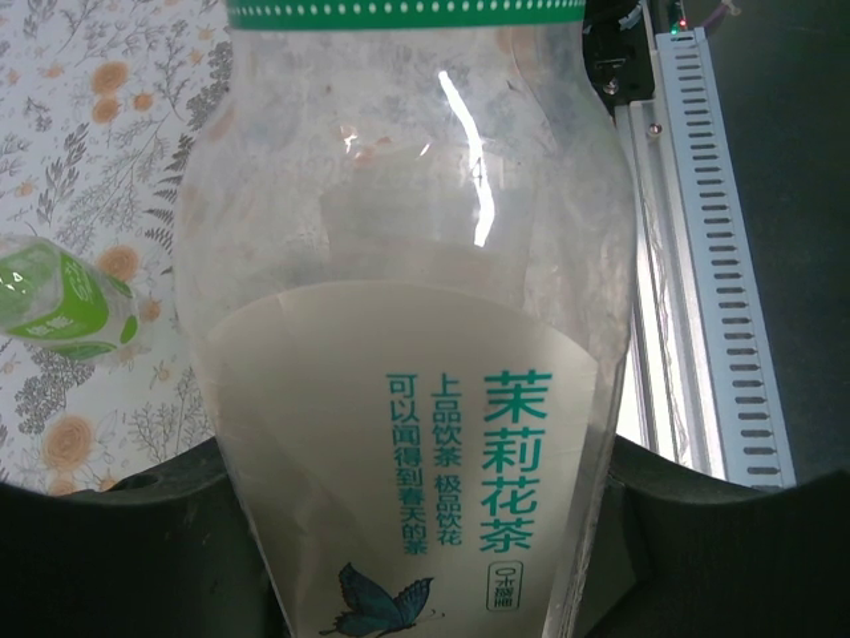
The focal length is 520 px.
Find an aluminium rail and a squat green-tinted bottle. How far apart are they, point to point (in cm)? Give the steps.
Aluminium rail: at (679, 266), depth ≈ 37.7 cm
Squat green-tinted bottle: at (60, 303), depth ≈ 32.6 cm
Difference in the image plane ≈ 41.7 cm
Depth difference = 37.7 - 32.6 = 5.1 cm
Total distance = √(difference in the image plane² + depth difference²) = √(41.7² + 5.1²) = 42.0 cm
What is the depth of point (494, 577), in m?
0.08
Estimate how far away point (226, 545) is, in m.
0.07
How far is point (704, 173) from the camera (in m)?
0.40
